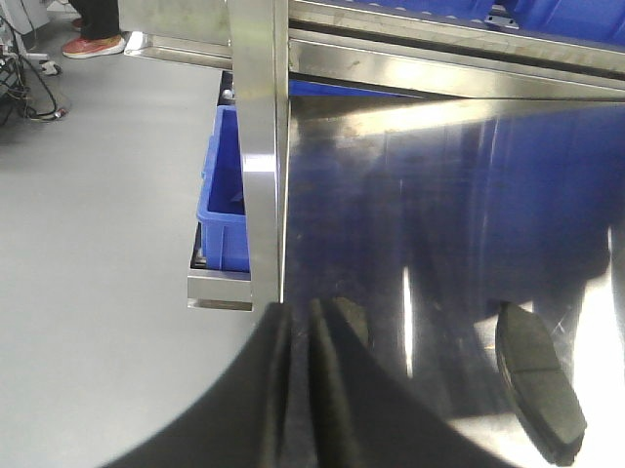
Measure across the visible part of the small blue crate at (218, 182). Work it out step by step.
Actual size ≈ 28.7 cm
Edges: (213, 127), (226, 269)
Size in the image = sqrt((226 - 213)^2 + (269 - 127)^2) = 143 px
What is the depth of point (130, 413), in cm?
105.2
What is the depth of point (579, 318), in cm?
36.8
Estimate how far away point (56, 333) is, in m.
1.179
